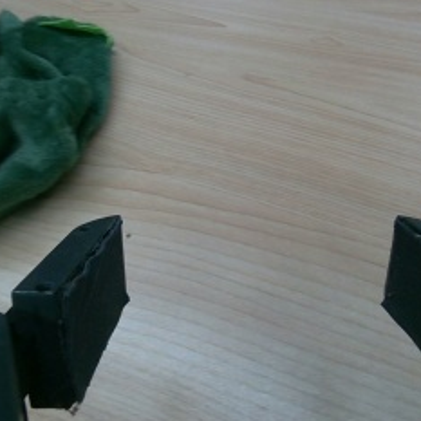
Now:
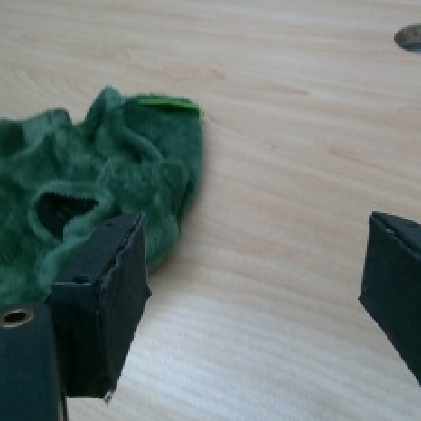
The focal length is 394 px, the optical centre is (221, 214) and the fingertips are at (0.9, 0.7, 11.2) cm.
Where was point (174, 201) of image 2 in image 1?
[72, 113]
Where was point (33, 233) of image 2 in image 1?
out of view
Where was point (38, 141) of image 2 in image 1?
out of view
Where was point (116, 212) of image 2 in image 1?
[5, 125]
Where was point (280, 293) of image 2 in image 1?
[189, 208]
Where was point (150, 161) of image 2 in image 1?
[48, 79]
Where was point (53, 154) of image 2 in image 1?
out of view
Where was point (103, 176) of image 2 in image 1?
out of view
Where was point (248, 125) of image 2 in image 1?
[161, 54]
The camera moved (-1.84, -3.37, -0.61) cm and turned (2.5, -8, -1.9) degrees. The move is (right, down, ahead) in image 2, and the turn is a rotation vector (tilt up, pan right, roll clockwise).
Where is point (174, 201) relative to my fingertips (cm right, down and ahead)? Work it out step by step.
In image 1: (72, 113)
Lens distortion: small
With the camera's turn undone = (72, 113) rotated by (-2.5, 8, 1.9) degrees = (136, 131)
Shift in y = 131 - 201 = -70 px
Pixels from centre = 131 - 214 = -83 px
Depth = (focal length · move down - pixels from centre · move ahead) / shift = (394 · (-3.37) - (-83) · (-0.61)) / (-70) = (-1327.78 - 50.63) / (-70) = -1378.41 / (-70) = 19.7 cm
Right of the camera = (x - centre x) · depth / focal length = (174 - 221) · 19.7 / 394 = -2.4 cm
Down from the camera = (y - centre y) · depth / focal length = (201 - 214) · 19.7 / 394 = -0.6 cm
From the fingertips = (right, down, depth) - fingertips = (-2.4, -0.6, 19.7) - (0.9, 0.7, 11.2) = (-3.3, -1.3, 8.5) cm
Between the fingers? no
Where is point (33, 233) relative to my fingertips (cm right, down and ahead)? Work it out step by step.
In image 1: out of view, so can't triangulate
Depth by eye ≈ 20.7 cm
Right of the camera = (x - centre x) · depth / focal length = (33 - 221) · 20.7 / 394 = -9.9 cm
Down from the camera = (y - centre y) · depth / focal length = (233 - 214) · 20.7 / 394 = 1.0 cm
From the fingertips = (right, down, depth) - fingertips = (-9.9, 1.0, 20.7) - (0.9, 0.7, 11.2) = (-10.8, 0.3, 9.5) cm
Between the fingers? no
